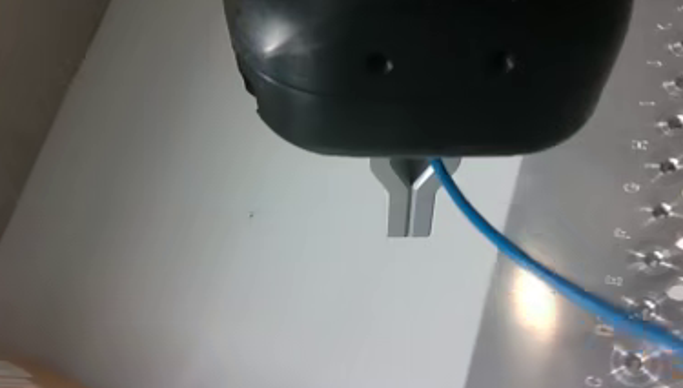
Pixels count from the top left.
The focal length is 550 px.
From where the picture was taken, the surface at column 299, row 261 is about 1211 millimeters away.
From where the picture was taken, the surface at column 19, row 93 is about 2032 millimeters away.
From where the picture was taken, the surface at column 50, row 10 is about 2071 millimeters away.
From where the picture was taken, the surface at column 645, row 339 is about 200 millimeters away.
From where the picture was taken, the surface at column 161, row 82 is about 1815 millimeters away.
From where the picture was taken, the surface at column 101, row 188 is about 1776 millimeters away.
